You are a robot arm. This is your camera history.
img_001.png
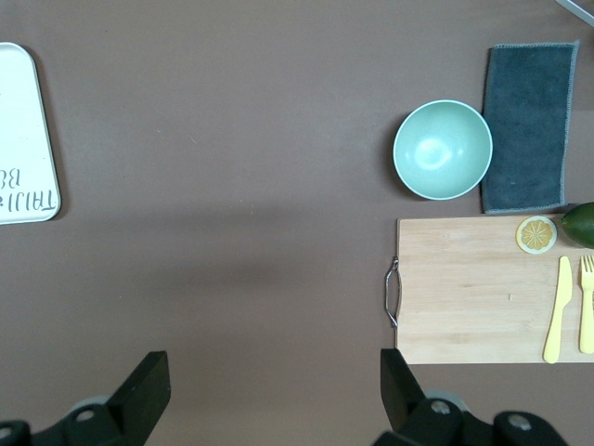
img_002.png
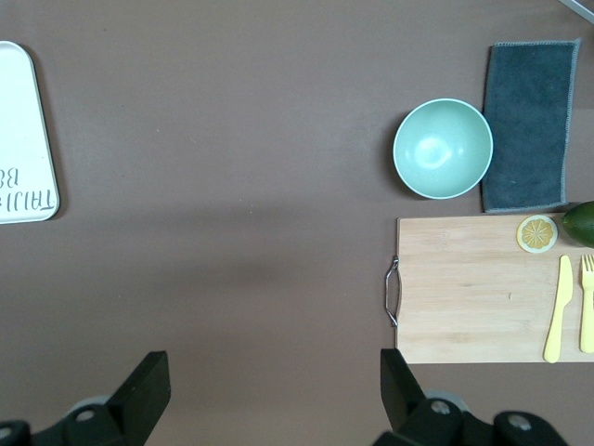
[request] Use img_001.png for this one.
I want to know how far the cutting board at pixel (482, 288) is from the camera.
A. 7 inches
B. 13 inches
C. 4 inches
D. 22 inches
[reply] D
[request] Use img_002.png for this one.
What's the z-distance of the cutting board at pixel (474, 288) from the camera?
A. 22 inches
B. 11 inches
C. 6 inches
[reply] A
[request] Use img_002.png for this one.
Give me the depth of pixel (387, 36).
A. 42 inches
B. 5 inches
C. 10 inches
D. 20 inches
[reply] D
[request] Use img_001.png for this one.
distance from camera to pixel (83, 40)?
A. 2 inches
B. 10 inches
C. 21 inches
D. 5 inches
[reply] C
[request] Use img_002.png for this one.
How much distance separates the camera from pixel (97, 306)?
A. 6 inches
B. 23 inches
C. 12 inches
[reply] B
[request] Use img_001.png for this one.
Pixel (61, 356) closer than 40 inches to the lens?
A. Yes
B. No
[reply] A
